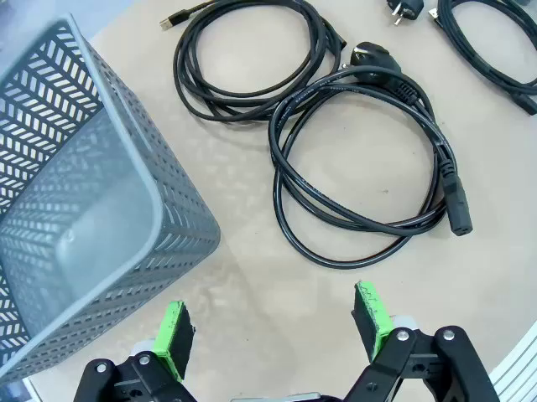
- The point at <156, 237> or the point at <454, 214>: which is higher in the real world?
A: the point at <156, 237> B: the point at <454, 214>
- A
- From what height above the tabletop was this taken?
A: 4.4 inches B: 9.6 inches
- B
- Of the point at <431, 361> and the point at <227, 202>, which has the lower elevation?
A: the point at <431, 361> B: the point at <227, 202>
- B
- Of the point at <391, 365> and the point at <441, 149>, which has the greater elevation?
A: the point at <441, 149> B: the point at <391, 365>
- B
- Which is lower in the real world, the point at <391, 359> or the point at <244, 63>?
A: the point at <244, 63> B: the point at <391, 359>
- A
